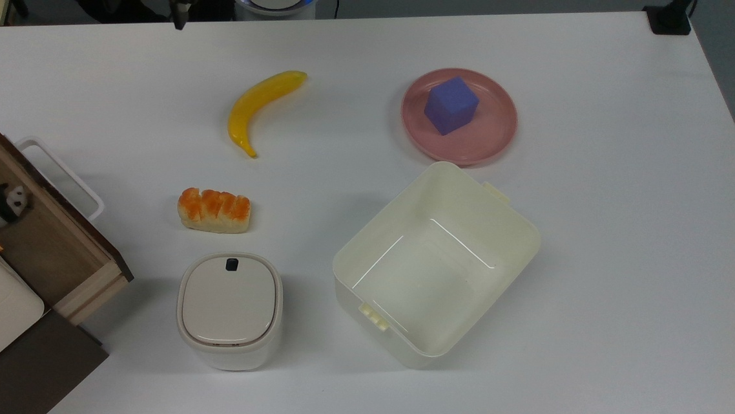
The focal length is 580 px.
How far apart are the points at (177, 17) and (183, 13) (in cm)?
1.0
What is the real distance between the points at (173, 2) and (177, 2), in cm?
0.4
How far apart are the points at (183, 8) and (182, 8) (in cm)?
0.2
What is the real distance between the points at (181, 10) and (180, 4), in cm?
0.8
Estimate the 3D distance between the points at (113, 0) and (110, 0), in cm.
0.8
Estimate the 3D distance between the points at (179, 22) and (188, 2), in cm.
4.4
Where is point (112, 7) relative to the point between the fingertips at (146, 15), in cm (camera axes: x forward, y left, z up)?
-0.1, 3.8, 0.8
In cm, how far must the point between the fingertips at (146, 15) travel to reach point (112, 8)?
3.9
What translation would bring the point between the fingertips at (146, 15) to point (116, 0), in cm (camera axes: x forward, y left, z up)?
0.3, 3.5, 1.7
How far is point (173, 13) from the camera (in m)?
0.61
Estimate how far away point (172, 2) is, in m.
0.59
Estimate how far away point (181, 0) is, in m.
0.59
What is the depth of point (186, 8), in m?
0.62
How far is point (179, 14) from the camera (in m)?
0.61
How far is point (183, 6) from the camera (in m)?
0.60
